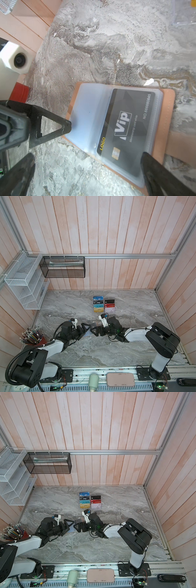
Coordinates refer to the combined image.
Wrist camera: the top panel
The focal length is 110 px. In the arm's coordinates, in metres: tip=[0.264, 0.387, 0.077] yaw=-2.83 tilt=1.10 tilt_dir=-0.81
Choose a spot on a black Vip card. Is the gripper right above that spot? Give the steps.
Black Vip card: at (126, 126)
Spot straight below the gripper: (114, 157)
Error right in the image: about 0.021 m
Error up in the image: about 0.031 m
Image right, in the arm's axes = (cos(yaw), sin(yaw)) = (cos(-2.83), sin(-2.83)) = (-0.952, -0.307)
Image up, in the arm's axes = (-sin(yaw), cos(yaw)) = (0.307, -0.952)
Move = error right * image right + error up * image up = 0.021 * (-0.952, -0.307) + 0.031 * (0.307, -0.952) = (-0.010, -0.036) m
Goal = tip + move = (0.264, 0.387) + (-0.010, -0.036) = (0.254, 0.351) m
Length of the move = sqrt((-0.010)^2 + (-0.036)^2) = 0.037 m
Lined up (within 0.02 m)? 0.037 >= 0.02, so no
